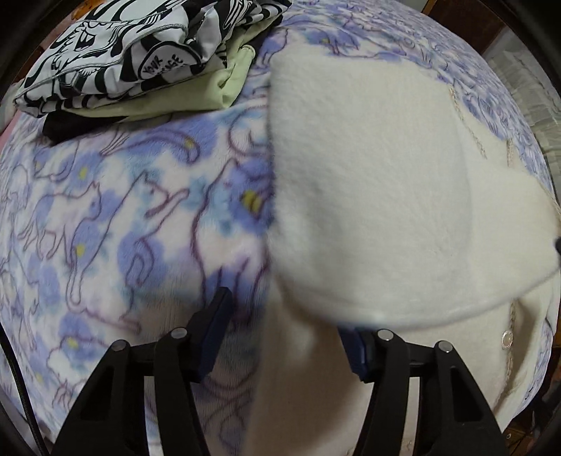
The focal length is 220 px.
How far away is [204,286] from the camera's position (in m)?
0.111

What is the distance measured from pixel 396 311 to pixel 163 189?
0.496 feet

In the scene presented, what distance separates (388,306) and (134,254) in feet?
0.478

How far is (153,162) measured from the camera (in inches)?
5.01

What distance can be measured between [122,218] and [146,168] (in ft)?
0.127

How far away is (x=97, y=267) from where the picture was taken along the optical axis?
0.352 feet

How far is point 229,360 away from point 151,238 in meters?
0.084

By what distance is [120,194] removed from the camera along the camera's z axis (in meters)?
0.120

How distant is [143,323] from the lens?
0.104 meters

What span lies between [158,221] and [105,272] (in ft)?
0.177

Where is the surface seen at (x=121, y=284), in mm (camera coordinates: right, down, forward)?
(-100, 30, 108)

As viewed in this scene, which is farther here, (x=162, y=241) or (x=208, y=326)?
(x=162, y=241)

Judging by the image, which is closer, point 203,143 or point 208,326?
point 208,326

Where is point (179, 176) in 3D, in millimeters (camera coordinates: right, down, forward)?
(-65, -39, 125)

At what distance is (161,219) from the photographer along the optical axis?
118 mm

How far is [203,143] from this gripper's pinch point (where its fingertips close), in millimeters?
111

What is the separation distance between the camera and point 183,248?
0.115 metres

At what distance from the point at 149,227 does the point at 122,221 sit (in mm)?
24

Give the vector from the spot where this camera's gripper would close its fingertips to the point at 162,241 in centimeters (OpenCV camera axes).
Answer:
(-6.9, -3.3, -1.5)

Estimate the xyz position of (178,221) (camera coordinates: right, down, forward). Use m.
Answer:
(-0.060, -0.010, 0.118)

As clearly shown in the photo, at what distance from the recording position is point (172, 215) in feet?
0.391

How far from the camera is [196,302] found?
109mm
